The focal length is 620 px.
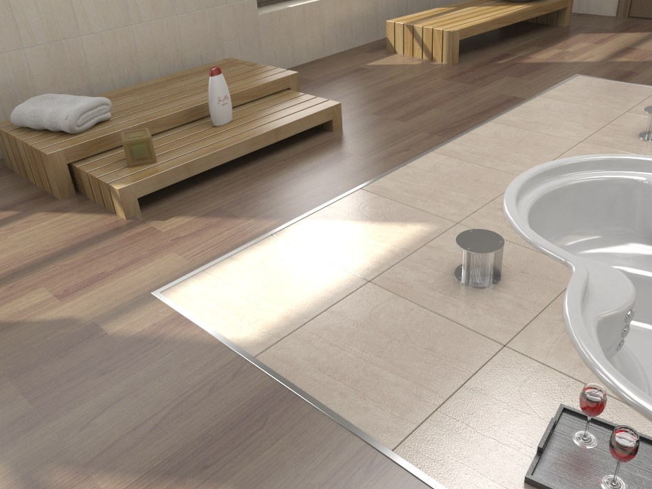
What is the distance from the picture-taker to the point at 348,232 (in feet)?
7.64

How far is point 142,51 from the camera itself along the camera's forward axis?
3.57 metres

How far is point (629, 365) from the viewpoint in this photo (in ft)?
7.17

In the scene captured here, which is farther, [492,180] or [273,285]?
[492,180]

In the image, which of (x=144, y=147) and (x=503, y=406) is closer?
(x=503, y=406)

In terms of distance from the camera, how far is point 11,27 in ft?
10.00

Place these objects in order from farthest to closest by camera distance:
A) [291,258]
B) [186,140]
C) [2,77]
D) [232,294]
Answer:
1. [2,77]
2. [186,140]
3. [291,258]
4. [232,294]

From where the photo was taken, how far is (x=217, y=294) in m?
2.04

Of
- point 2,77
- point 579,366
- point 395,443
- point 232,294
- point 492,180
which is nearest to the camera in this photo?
point 395,443

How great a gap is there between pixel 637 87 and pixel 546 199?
1414mm

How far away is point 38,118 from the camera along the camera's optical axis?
9.26ft

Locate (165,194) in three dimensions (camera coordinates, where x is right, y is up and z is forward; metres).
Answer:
(-0.70, 0.22, 2.72)

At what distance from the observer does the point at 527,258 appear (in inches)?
82.6

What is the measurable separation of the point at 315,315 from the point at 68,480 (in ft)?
2.63

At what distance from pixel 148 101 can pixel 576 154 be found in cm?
209

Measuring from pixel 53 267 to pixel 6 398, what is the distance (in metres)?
0.67

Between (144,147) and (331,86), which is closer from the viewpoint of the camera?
(144,147)

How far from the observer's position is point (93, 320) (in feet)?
6.42

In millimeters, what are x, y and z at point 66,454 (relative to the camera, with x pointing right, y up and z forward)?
(-621, -502, 1496)

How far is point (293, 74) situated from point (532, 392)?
2.40 meters

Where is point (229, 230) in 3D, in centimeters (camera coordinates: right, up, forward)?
(-37, 6, 240)

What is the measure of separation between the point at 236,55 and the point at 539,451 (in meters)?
3.32

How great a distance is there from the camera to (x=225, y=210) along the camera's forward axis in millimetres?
2551
